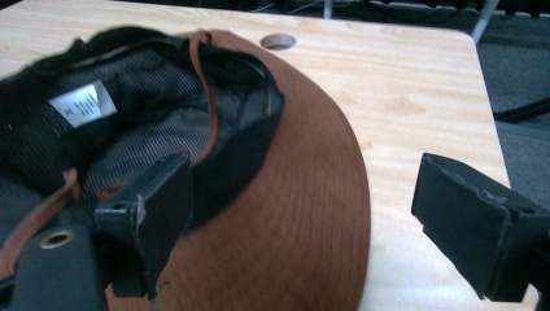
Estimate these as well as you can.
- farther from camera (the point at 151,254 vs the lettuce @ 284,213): not in view
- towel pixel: towel not found
- the brim @ 305,214 depth estimate: 20.7 centimetres
